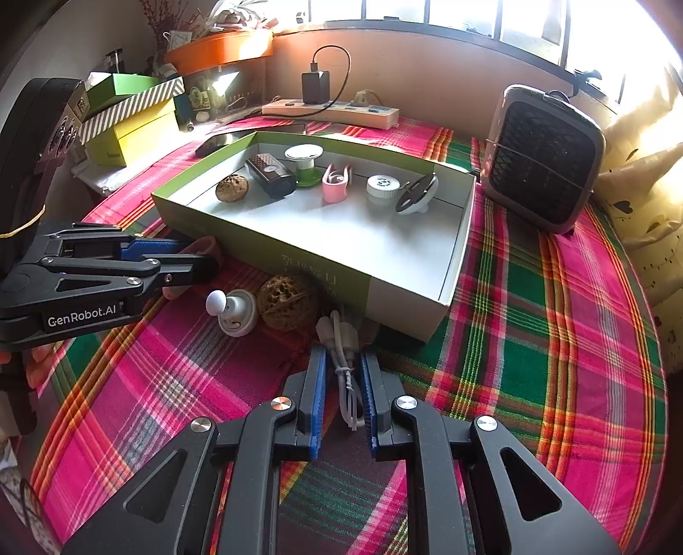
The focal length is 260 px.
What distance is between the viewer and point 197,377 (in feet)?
0.392

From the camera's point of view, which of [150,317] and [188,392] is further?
[150,317]

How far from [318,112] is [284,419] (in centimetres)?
45.4

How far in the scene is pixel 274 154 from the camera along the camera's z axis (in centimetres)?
26.5

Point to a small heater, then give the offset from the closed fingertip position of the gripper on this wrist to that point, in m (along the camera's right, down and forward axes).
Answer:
(544, 158), offset (0.181, -0.151, 0.031)

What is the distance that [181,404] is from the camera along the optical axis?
0.109 meters

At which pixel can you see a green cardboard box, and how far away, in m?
(298, 265), 0.136 m

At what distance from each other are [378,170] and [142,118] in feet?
1.526

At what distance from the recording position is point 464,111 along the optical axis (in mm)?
384

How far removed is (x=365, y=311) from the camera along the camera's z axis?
0.137 metres

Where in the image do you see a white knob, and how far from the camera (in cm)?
(233,311), 12.3 cm

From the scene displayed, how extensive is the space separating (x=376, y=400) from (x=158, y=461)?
0.068 m

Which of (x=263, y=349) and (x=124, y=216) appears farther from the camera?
(x=124, y=216)

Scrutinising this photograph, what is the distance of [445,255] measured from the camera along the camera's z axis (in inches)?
6.85

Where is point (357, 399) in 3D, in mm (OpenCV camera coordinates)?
(7, 49, 106)

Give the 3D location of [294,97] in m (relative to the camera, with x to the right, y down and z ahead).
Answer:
(-0.114, -0.476, 0.529)

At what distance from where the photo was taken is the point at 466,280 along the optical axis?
0.163m

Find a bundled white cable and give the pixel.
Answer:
[341,346]

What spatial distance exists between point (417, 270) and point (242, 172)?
21.2 cm

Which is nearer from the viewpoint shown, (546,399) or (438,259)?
(546,399)

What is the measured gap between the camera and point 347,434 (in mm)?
106
